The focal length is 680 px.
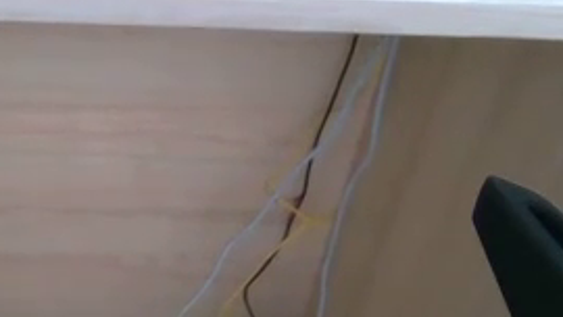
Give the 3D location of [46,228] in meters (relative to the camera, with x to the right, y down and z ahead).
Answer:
(-0.374, 0.111, 1.050)

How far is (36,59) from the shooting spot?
859mm

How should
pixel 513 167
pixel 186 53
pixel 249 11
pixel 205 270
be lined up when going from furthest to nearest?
pixel 205 270, pixel 186 53, pixel 513 167, pixel 249 11

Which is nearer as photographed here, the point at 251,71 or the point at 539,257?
the point at 539,257

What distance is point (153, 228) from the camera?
3.546 ft

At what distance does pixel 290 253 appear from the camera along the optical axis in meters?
1.158

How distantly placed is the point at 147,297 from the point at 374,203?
47.3 centimetres

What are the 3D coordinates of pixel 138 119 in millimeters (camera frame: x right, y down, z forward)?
(-199, -53, 943)

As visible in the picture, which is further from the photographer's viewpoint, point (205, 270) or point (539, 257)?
point (205, 270)

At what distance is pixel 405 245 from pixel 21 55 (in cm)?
53.3

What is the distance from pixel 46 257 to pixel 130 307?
0.195 meters

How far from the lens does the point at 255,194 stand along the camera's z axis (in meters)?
1.065

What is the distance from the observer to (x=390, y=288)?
0.889 meters

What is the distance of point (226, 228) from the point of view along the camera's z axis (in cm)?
110.2

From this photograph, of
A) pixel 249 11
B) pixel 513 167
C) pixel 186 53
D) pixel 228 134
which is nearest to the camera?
pixel 249 11

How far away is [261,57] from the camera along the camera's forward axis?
90.8 centimetres

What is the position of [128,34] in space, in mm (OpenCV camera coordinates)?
(-193, -155, 858)

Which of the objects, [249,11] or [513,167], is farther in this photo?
[513,167]

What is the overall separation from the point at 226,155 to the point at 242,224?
15.0 centimetres

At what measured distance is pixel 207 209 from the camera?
1.072 meters

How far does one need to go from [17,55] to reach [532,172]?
608 mm

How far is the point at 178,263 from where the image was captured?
1145 millimetres

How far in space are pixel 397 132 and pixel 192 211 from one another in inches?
13.94
